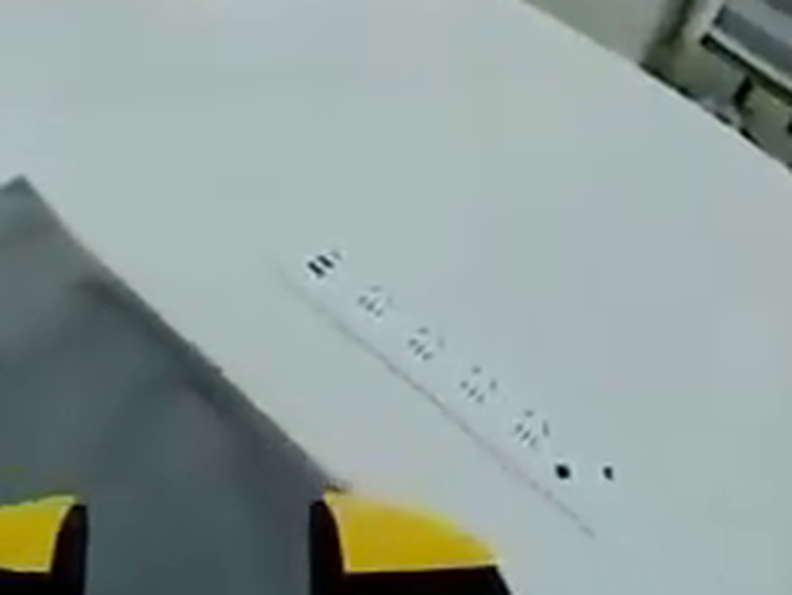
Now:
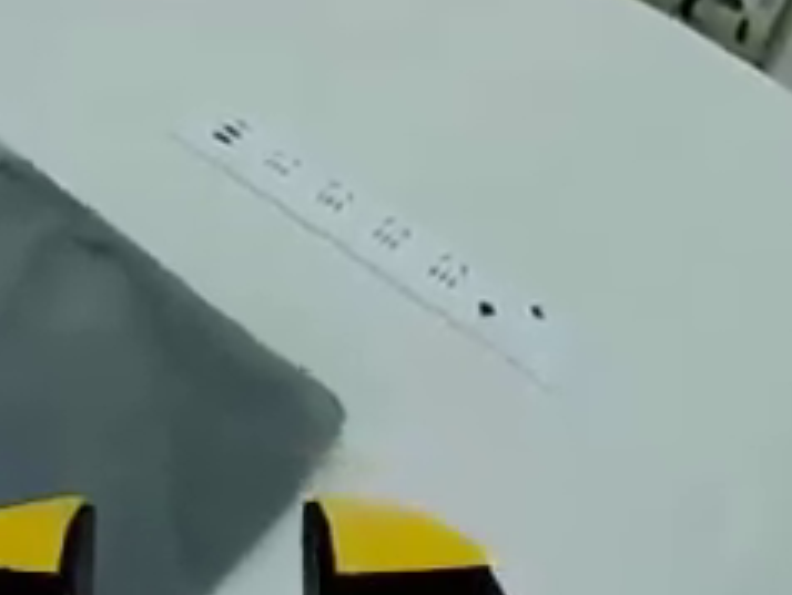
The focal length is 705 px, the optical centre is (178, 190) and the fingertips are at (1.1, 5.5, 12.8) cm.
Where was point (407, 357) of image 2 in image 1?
[488, 519]
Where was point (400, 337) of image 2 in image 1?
[484, 498]
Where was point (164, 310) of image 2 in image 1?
[260, 460]
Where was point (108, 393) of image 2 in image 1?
[200, 547]
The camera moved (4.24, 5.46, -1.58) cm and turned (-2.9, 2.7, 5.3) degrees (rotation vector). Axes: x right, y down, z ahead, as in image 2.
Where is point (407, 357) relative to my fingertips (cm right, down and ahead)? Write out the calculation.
In image 1: (488, 519)
Lens distortion: too large to triangulate
Depth ~ 34.8 cm
Right of the camera ~ 12.0 cm
Down from the camera ~ 8.8 cm
From the fingertips = (right, down, depth) - fingertips = (12.0, 8.8, 34.8) - (1.1, 5.5, 12.8) = (10.9, 3.3, 22.0) cm
Between the fingers? no
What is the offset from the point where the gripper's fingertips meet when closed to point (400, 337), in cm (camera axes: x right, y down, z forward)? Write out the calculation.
In image 1: (484, 498)
Lens distortion: too large to triangulate
Depth ~ 35.8 cm
Right of the camera ~ 11.9 cm
Down from the camera ~ 7.9 cm
From the fingertips = (right, down, depth) - fingertips = (11.9, 7.9, 35.8) - (1.1, 5.5, 12.8) = (10.8, 2.4, 23.0) cm
Between the fingers? no
